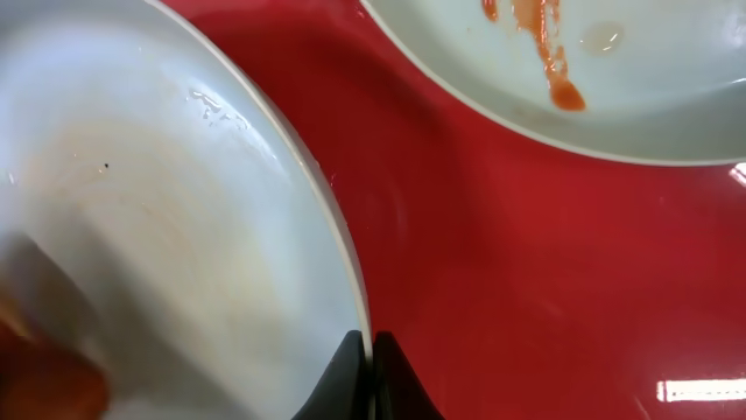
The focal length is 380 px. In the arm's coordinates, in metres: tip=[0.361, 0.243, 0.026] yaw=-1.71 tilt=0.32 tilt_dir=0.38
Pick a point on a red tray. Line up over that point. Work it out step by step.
Red tray: pixel (553, 258)
Spot straight below the gripper: (386, 296)
Offset right in the image ≈ 0.052 m
Offset up in the image ≈ 0.015 m
Image right, in the arm's axes = (cos(yaw), sin(yaw)) = (cos(-1.71), sin(-1.71)) = (-0.139, -0.990)
Image up, in the arm's axes = (-sin(yaw), cos(yaw)) = (0.990, -0.139)
Move = offset right * image right + offset up * image up = 0.052 * (-0.139, -0.990) + 0.015 * (0.990, -0.139) = (0.008, -0.054) m
New position = tip + move = (0.361, 0.243) + (0.008, -0.054) = (0.369, 0.189) m
Distance to move = sqrt(0.008^2 + (-0.054)^2) = 0.055 m
Lined up already (within 0.02 m)? 0.055 >= 0.02, so no
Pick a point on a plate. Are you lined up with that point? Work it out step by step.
Plate: pixel (164, 188)
Spot straight below the gripper: (386, 296)
Offset right in the image ≈ -0.064 m
Offset up in the image ≈ 0.037 m
Image right, in the arm's axes = (cos(yaw), sin(yaw)) = (cos(-1.71), sin(-1.71)) = (-0.139, -0.990)
Image up, in the arm's axes = (-sin(yaw), cos(yaw)) = (0.990, -0.139)
Move = offset right * image right + offset up * image up = -0.064 * (-0.139, -0.990) + 0.037 * (0.990, -0.139) = (0.046, 0.058) m
New position = tip + move = (0.361, 0.243) + (0.046, 0.058) = (0.407, 0.301) m
Distance to move = sqrt(0.046^2 + 0.058^2) = 0.074 m
Lined up (within 0.02 m)? 0.074 >= 0.02, so no
